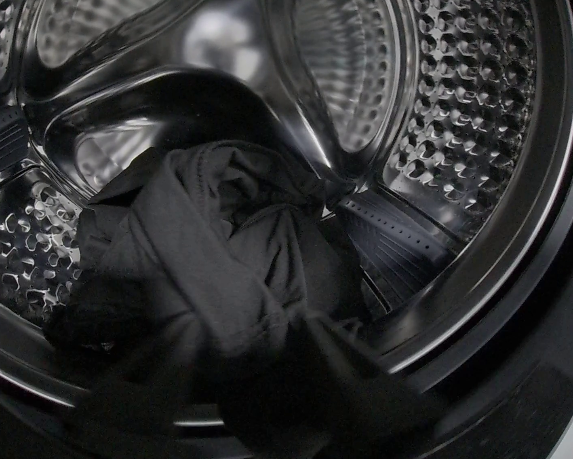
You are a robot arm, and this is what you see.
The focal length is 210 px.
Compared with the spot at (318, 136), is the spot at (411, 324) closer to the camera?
Yes.

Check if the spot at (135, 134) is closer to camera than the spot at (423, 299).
No.

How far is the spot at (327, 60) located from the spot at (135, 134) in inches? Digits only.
9.6

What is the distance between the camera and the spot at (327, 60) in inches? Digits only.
7.9

